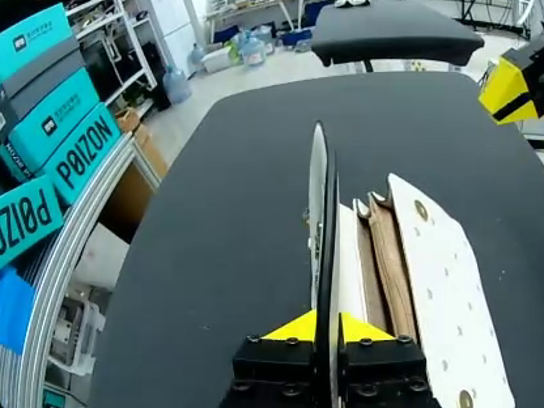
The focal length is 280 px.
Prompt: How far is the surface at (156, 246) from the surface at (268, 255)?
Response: 0.202 meters.

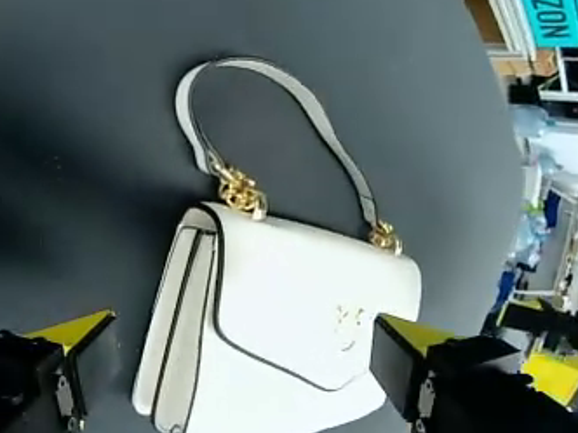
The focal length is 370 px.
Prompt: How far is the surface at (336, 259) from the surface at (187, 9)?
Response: 0.165 meters.

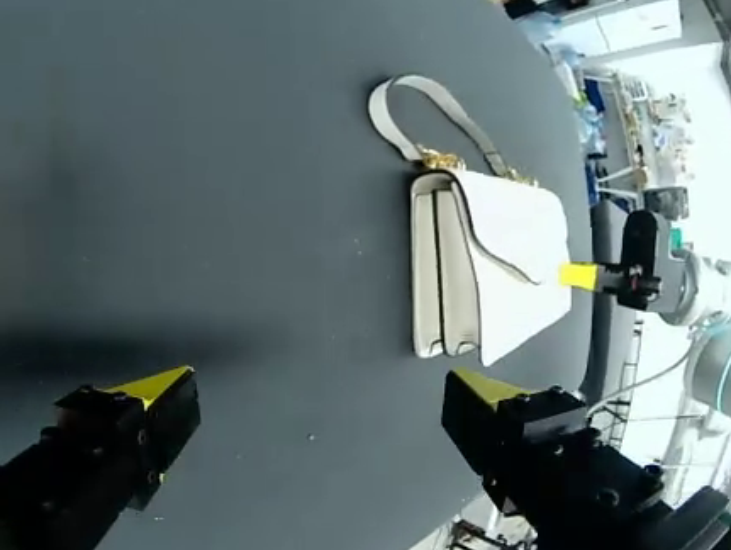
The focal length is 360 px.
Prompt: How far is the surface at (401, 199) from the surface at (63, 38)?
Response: 0.237 meters.

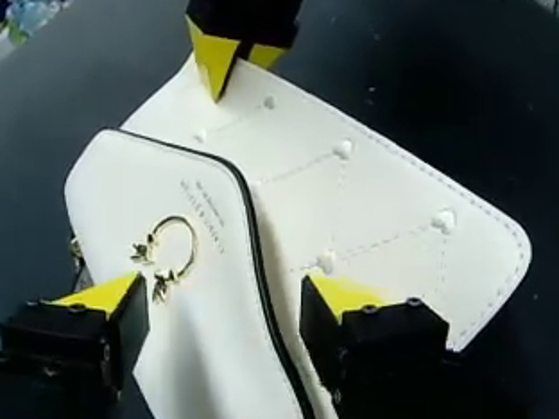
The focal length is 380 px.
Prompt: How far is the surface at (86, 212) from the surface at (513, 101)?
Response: 0.241 meters.

